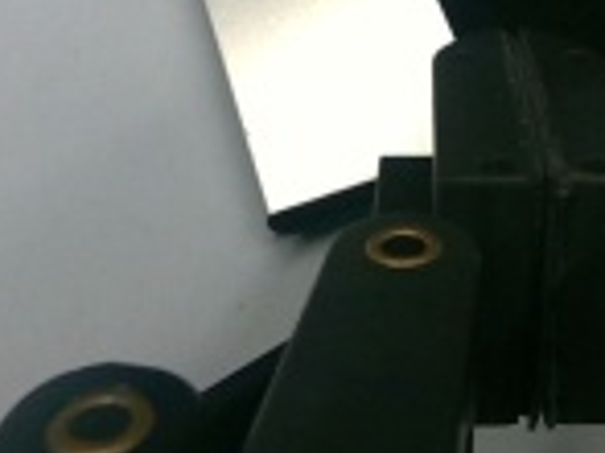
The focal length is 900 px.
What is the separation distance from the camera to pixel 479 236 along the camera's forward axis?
0.077 meters

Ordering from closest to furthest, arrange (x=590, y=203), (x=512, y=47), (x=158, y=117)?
(x=590, y=203)
(x=512, y=47)
(x=158, y=117)

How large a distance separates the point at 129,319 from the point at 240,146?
25 mm

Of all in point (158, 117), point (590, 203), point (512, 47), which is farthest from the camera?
point (158, 117)

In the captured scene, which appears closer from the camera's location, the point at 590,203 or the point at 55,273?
the point at 590,203

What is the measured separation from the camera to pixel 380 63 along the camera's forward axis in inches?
4.63

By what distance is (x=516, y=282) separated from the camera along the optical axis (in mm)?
78

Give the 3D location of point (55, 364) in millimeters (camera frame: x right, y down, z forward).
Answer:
(-27, 15, 108)

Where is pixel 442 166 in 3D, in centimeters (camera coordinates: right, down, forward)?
(1.2, -0.5, 7.8)

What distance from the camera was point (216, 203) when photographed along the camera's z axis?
0.113 meters

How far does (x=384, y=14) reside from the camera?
12.0 centimetres

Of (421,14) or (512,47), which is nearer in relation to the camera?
(512,47)

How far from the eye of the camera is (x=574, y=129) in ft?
0.265

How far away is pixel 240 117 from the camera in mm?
117

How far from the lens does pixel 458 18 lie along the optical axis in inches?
4.65

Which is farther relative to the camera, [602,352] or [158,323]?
[158,323]

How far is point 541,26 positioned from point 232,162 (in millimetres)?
43

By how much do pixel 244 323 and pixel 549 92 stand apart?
44 mm

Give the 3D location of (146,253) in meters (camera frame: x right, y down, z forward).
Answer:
(-0.018, 0.003, 0.112)

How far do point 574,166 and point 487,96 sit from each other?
16 mm

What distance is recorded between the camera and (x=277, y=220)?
111 mm

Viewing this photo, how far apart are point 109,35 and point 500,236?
69 mm
